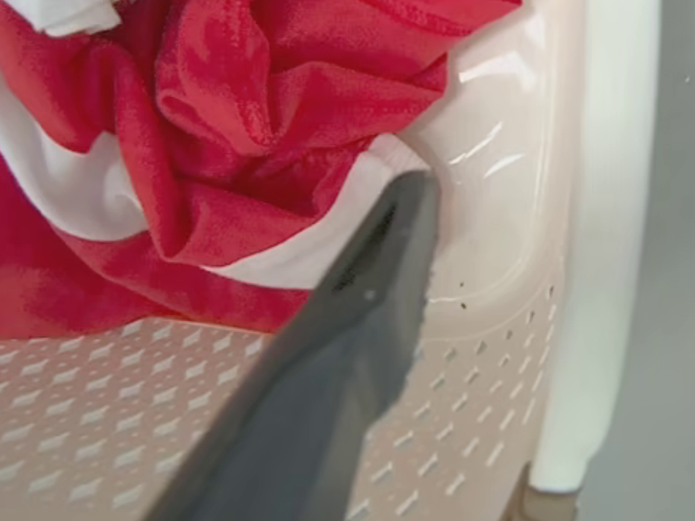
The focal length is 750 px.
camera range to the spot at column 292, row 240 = 26 centimetres
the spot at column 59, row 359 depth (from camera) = 30 centimetres
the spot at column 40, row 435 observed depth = 27 centimetres
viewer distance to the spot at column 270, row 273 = 26 centimetres
